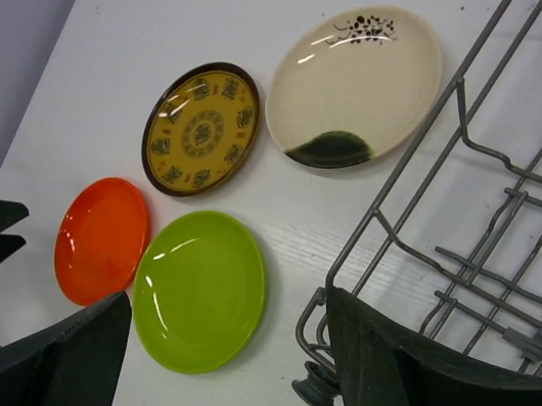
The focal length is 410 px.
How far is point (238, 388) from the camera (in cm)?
34.1
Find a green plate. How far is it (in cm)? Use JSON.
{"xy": [200, 276], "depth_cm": 38.2}
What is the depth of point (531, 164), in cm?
26.7
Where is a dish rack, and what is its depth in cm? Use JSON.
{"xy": [541, 348], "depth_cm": 23.8}
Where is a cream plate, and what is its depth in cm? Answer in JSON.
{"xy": [357, 84], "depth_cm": 34.6}
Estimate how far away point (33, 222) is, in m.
0.562
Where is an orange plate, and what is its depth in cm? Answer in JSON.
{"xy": [104, 227], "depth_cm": 47.1}
